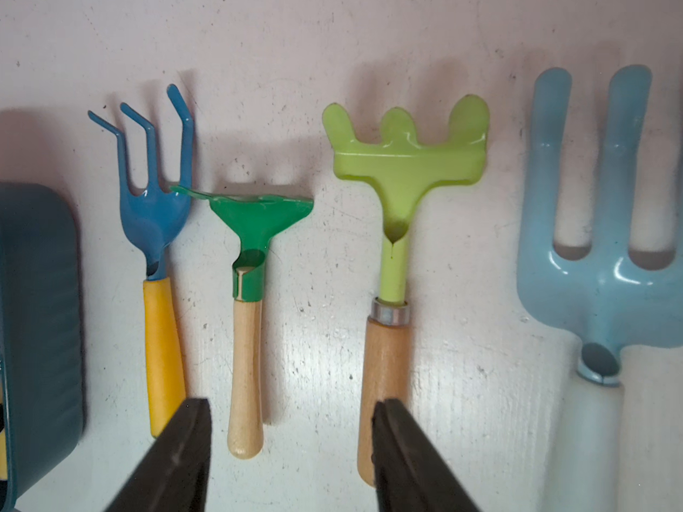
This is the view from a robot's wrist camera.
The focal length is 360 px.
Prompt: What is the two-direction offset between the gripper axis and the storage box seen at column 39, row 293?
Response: You'd move 18.5 cm to the left and 7.4 cm down.

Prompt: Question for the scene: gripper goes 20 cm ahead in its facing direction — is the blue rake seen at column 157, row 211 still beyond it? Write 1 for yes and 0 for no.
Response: 0

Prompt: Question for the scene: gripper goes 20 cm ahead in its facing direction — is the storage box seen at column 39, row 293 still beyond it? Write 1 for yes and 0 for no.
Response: 0

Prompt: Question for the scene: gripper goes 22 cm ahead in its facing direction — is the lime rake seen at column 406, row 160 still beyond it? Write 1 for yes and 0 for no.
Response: 0

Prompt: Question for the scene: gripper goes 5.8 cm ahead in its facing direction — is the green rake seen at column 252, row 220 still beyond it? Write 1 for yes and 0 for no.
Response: 1

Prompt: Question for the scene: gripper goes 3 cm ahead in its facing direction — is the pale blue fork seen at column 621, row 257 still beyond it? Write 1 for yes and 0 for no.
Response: 1

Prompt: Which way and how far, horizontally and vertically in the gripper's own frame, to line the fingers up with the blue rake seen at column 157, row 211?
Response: Aligning the claw with the blue rake seen at column 157, row 211 in the gripper's own frame takes 9.8 cm to the left and 2.1 cm down.

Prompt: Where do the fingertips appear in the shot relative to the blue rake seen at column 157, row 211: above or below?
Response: In the shot, the fingertips are below the blue rake seen at column 157, row 211.

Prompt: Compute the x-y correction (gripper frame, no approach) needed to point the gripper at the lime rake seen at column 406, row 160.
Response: The alignment correction needed for the lime rake seen at column 406, row 160 in the tool frame is 5.1 cm to the right and 3.1 cm up.

